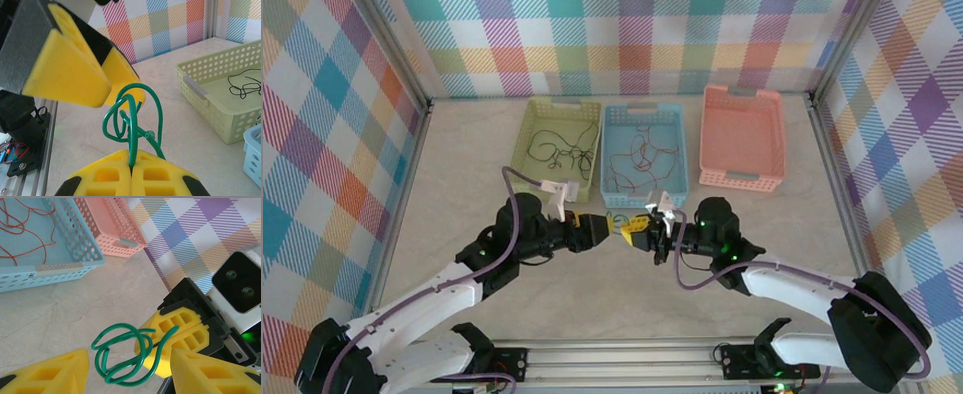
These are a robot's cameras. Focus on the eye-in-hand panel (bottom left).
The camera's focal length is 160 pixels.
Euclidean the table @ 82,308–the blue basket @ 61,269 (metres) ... 0.116
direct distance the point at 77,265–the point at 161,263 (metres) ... 0.544
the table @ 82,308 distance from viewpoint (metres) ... 0.334
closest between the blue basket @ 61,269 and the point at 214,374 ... point at 214,374
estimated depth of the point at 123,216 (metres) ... 0.563
